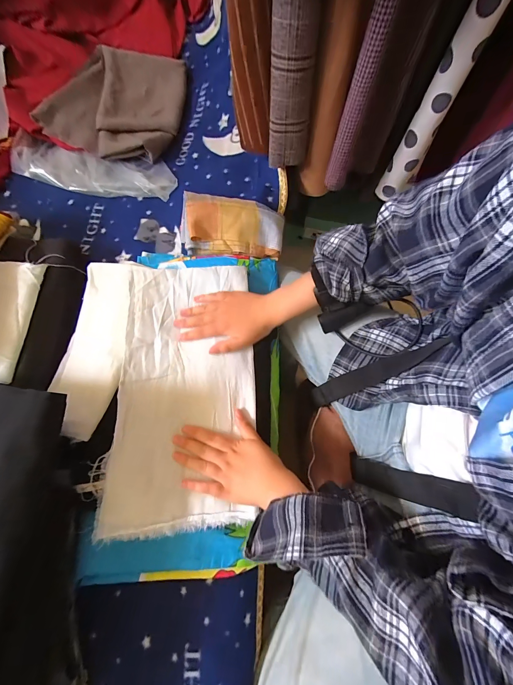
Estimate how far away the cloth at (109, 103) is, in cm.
60.0
